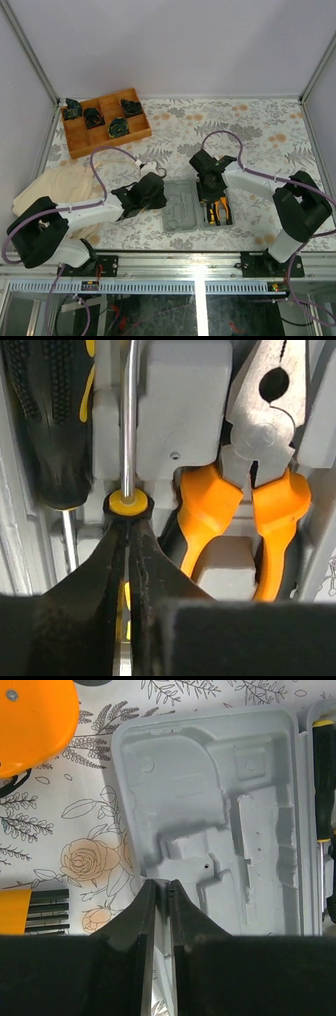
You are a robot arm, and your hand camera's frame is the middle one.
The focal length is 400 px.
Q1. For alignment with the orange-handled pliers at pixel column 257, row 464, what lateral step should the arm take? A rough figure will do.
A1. right: 0.04 metres

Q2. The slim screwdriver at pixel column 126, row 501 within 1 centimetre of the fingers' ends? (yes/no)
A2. no

